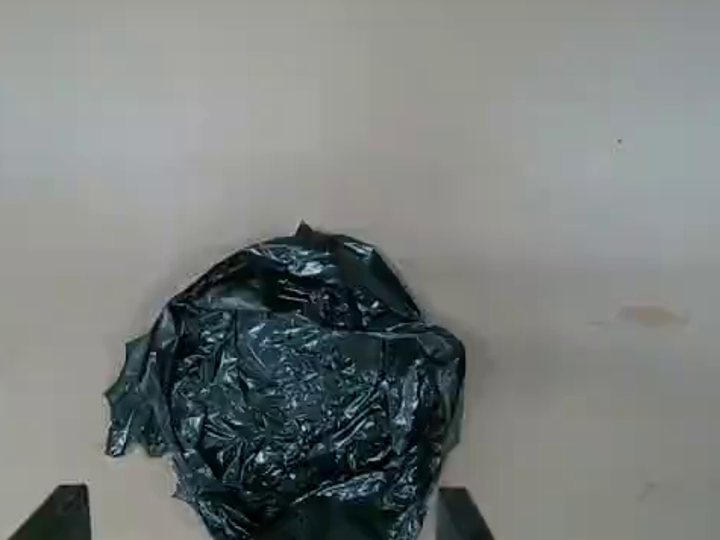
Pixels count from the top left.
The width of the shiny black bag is 13.4 in.
